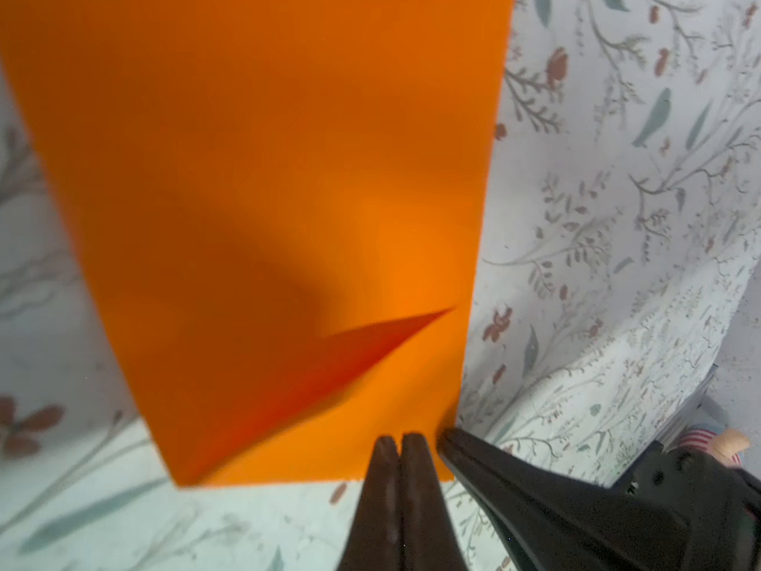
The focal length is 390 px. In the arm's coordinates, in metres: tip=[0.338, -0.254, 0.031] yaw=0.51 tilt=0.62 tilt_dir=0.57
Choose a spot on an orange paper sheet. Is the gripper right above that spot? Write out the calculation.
Orange paper sheet: pixel (253, 52)
Going straight down, the gripper lands at: (344, 384)
Offset right in the picture ≈ -0.013 m
Offset up in the picture ≈ 0.085 m
Picture right, in the arm's axes = (cos(yaw), sin(yaw)) = (cos(0.51), sin(0.51)) = (0.873, 0.488)
Picture up, in the arm's axes = (-sin(yaw), cos(yaw)) = (-0.488, 0.873)
Move = offset right × picture right + offset up × picture up = -0.013 × (0.873, 0.488) + 0.085 × (-0.488, 0.873) = (-0.053, 0.068) m
Goal = tip + move = (0.338, -0.254) + (-0.053, 0.068) = (0.285, -0.186) m
Distance to move = √((-0.053)² + 0.068²) = 0.086 m
Lined up (within 0.02 m)? 0.086 ≥ 0.02, so no
